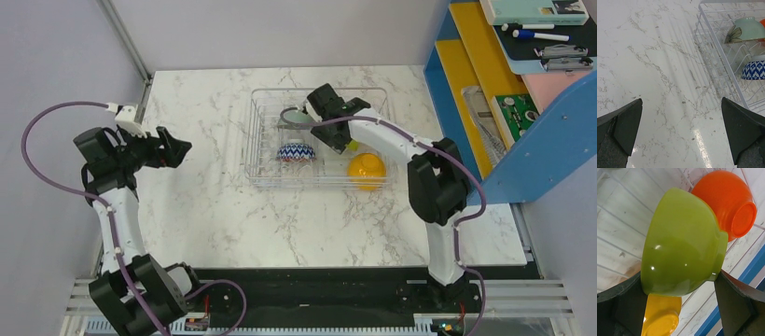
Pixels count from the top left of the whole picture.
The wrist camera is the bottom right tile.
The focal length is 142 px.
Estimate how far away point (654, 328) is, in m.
0.18
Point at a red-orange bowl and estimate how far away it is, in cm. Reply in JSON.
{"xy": [724, 202], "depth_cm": 16.8}
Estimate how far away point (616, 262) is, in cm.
20.1
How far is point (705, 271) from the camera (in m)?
0.11
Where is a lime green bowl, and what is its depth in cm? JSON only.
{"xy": [680, 246], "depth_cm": 9.7}
